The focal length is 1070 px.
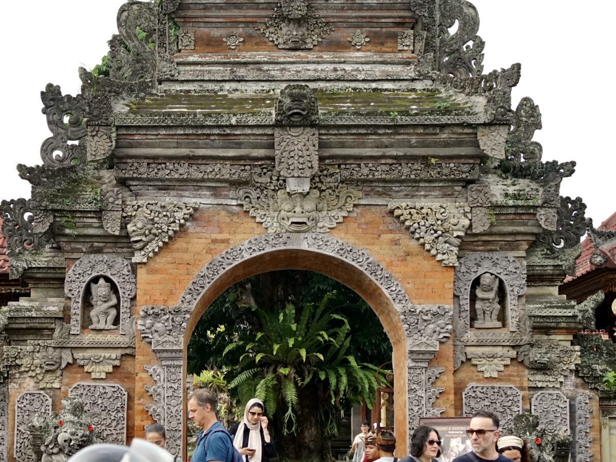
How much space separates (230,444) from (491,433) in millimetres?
2099

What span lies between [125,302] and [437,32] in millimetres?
4932

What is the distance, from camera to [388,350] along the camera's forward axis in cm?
1840

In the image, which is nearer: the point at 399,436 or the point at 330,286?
the point at 399,436

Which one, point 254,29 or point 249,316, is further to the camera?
point 249,316

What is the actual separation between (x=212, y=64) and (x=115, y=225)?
2.65 metres

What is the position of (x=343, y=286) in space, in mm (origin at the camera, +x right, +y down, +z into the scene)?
(629, 995, 19279)

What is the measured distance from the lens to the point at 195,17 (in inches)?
520

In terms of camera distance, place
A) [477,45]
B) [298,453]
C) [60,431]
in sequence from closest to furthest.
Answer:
[60,431] < [477,45] < [298,453]

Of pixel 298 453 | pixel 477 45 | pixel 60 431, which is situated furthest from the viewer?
pixel 298 453

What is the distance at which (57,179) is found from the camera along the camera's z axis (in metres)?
11.8

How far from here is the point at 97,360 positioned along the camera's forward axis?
11445 millimetres

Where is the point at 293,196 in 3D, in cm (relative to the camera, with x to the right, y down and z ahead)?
(-17, -38, 1175)

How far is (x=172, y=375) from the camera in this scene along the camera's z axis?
37.1 ft

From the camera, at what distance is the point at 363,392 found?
16243 millimetres

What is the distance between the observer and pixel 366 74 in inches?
510

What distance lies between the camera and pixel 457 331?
1179cm

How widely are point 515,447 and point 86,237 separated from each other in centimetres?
551

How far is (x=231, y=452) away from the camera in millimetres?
8090

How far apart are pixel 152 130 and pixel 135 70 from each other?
120 cm

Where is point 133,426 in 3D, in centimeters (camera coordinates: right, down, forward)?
(-189, 213, 1142)

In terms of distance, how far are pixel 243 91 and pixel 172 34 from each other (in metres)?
1.31

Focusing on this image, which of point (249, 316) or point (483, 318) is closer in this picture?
point (483, 318)
